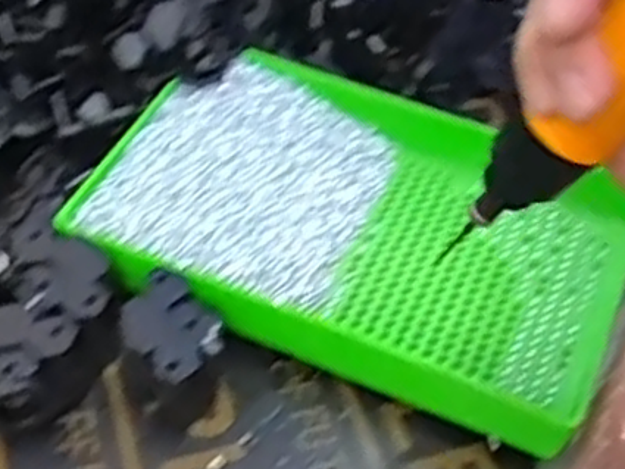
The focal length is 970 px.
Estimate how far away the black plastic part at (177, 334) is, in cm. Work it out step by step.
Endpoints: (133, 296), (202, 365)
Actual span ~ 4.0 cm
Span in the image = sqrt((202 - 133)**2 + (365 - 296)**2) = 98 px
Distance from the camera = focal length * actual span / span in the image = 970 * 4.0 / 98 = 39.6 cm
